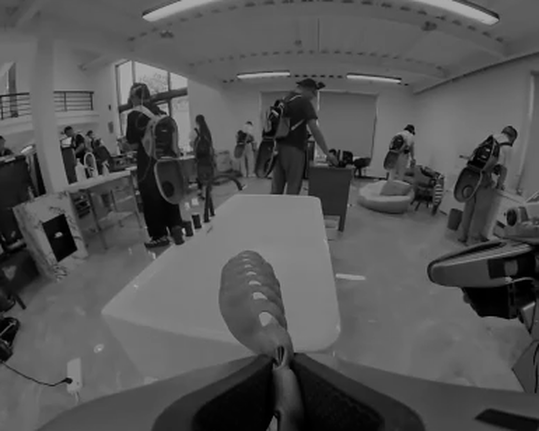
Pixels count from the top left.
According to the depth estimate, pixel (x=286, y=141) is 232 centimetres from the camera.
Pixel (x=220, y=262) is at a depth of 86 centimetres.
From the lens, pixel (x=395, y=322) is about 114 centimetres away.
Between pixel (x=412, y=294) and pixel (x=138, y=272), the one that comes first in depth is pixel (x=412, y=294).
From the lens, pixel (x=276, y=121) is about 228 centimetres away.
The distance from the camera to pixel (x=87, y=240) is 239 centimetres.
